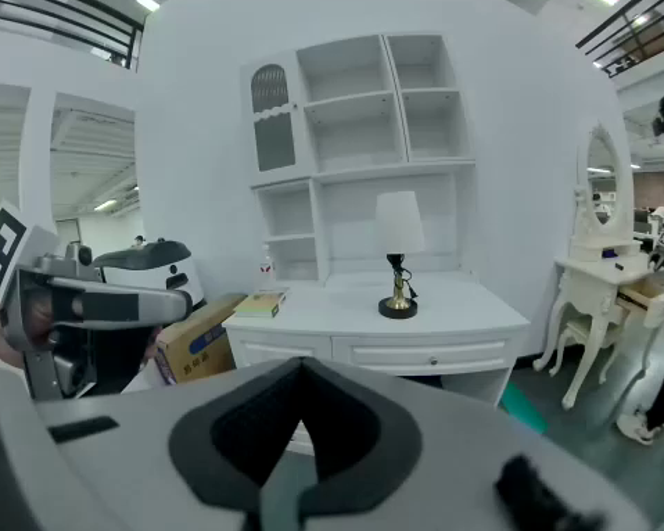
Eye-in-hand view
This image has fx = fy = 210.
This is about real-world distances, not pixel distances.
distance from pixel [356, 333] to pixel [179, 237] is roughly 149.0 centimetres
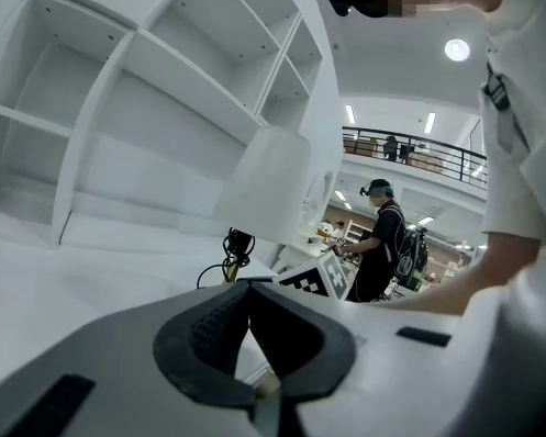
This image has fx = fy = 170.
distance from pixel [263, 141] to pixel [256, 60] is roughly 58.6 centimetres
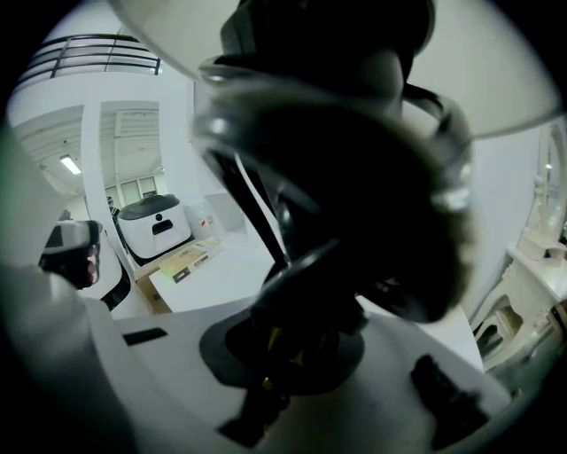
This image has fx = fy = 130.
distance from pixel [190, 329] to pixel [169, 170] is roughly 168.5 centimetres
